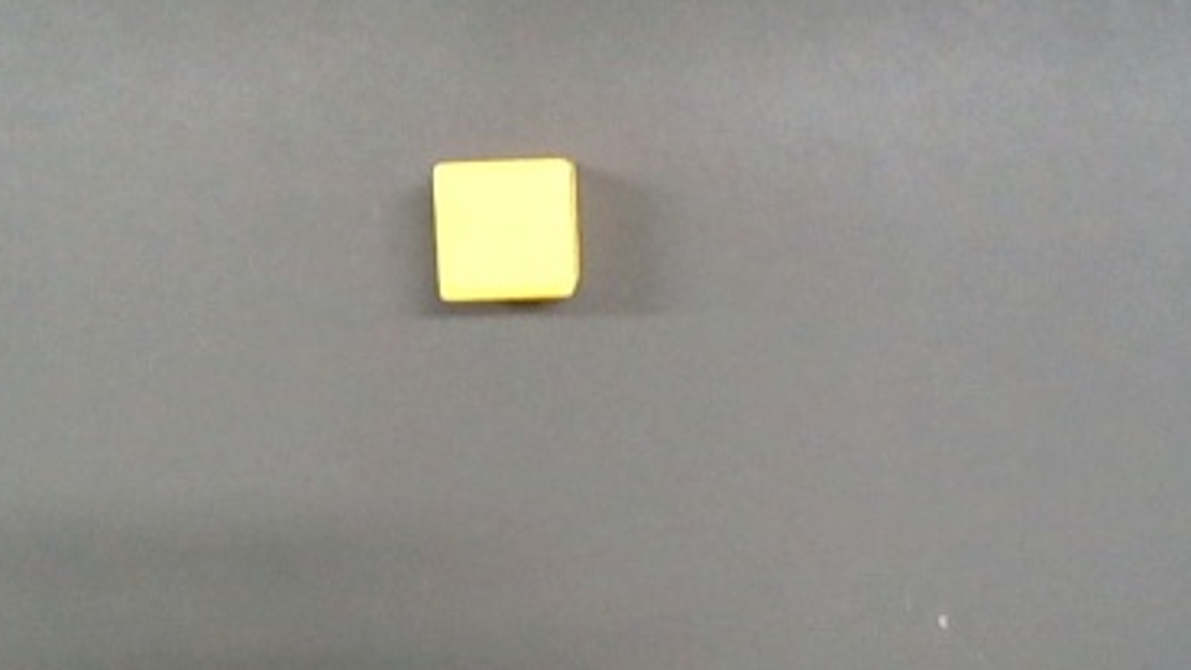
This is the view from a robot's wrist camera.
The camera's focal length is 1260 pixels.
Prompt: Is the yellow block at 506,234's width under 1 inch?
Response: no

